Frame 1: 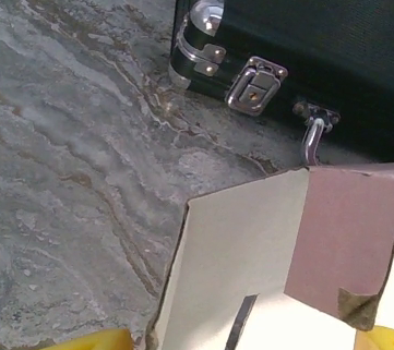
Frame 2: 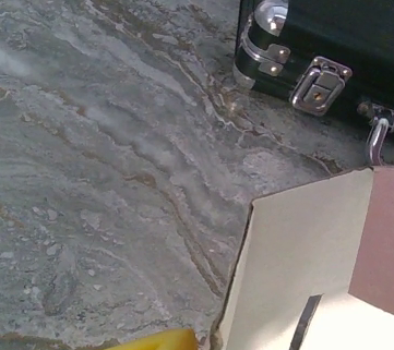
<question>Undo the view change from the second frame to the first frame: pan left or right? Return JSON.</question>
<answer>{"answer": "left"}</answer>
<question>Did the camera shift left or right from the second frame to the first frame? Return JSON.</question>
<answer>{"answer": "right"}</answer>
